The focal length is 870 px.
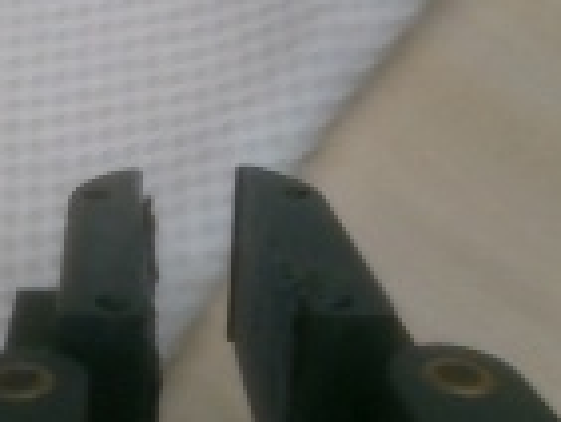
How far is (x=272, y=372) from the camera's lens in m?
0.079

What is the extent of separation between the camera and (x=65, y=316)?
0.237ft

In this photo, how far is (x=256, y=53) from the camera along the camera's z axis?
14.7 cm

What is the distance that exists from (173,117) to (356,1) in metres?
0.038

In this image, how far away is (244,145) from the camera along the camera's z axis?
13.7cm

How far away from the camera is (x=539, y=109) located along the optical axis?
6.02 inches

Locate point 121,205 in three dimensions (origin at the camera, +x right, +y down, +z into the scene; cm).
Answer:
(-1.7, -0.1, 9.0)

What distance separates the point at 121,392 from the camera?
0.073 meters

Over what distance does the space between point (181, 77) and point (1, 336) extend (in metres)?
0.054

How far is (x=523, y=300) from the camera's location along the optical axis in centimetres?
14.4

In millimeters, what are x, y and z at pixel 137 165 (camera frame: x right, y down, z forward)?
(-22, -7, 132)

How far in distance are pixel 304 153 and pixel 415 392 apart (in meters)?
0.080

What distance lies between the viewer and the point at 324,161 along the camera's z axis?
0.145 m

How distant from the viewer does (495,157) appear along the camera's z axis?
15.0 cm

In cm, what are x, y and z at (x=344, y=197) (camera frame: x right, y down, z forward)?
(0.9, -0.2, 14.4)
